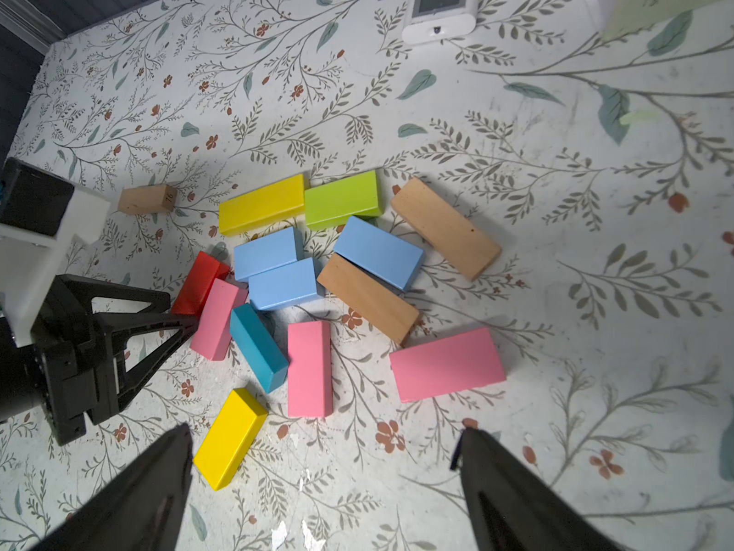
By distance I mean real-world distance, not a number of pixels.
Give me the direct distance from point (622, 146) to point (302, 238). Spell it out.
nine inches
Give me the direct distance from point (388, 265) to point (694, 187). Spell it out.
seven inches
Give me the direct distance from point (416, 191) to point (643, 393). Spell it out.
six inches
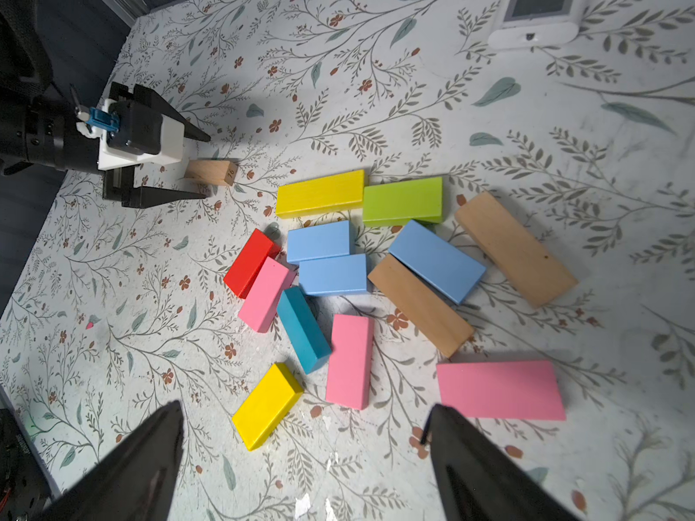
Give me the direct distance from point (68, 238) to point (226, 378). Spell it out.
seventeen inches
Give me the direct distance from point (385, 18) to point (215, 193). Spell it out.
ten inches
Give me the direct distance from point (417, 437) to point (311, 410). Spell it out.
three inches
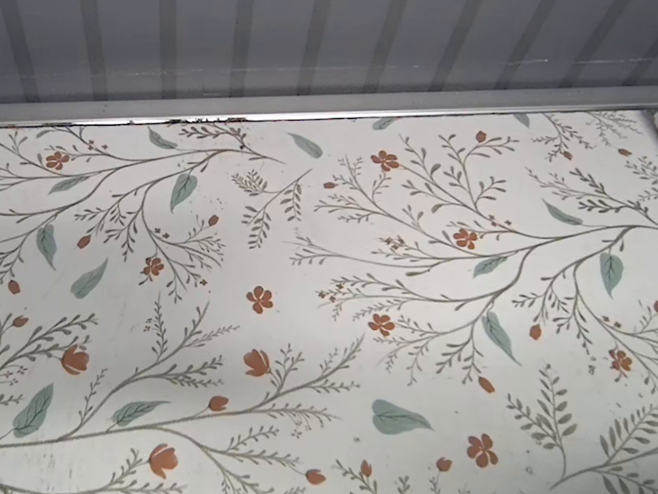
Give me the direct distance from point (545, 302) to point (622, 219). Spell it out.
four inches
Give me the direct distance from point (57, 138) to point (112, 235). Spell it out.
four inches
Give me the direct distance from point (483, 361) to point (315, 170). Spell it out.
six inches
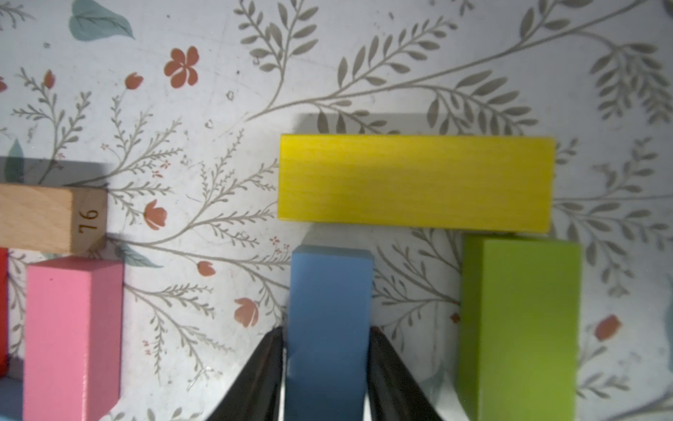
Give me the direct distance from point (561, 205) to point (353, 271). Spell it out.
three inches
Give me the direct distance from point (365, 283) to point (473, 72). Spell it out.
three inches
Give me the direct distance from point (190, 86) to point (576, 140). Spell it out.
six inches
